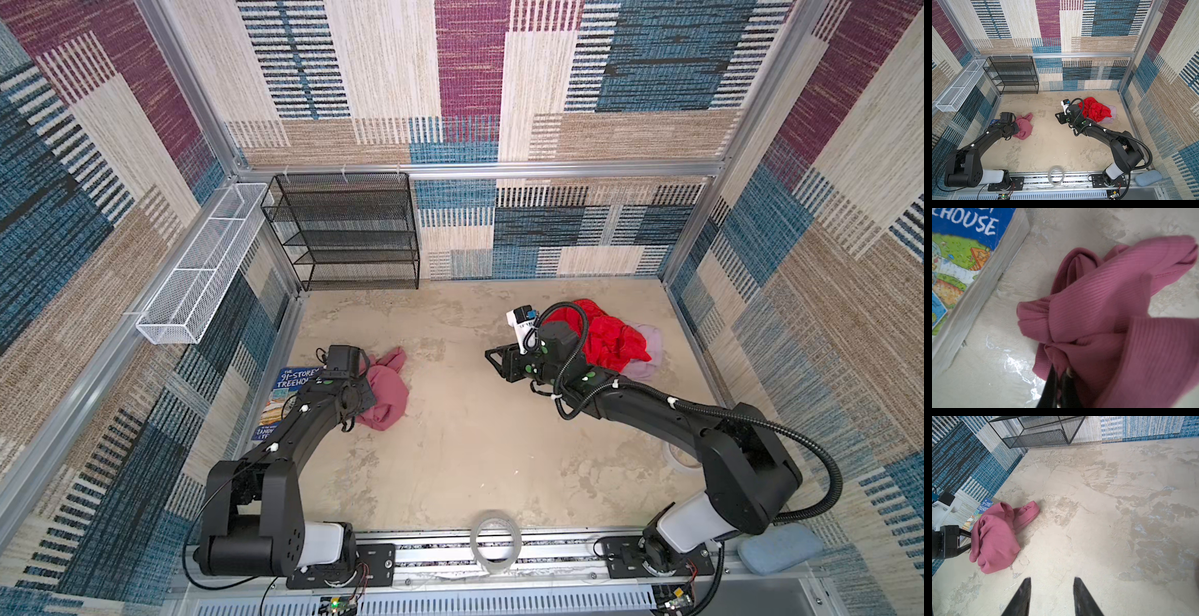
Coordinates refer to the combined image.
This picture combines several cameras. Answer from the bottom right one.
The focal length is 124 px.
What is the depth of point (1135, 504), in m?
0.265
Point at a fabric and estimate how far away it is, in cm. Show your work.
Location: (996, 540)
Endpoints: (977, 520), (1017, 541)
Apparent size = √((1017 − 977)² + (541 − 520)²) = 45 px
Actual size ≈ 11.2 cm
Distance from the camera = focal length × actual size / apparent size = 124 × 11.2 / 45 = 30.9 cm
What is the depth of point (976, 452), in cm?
55.7
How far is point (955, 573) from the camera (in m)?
0.426
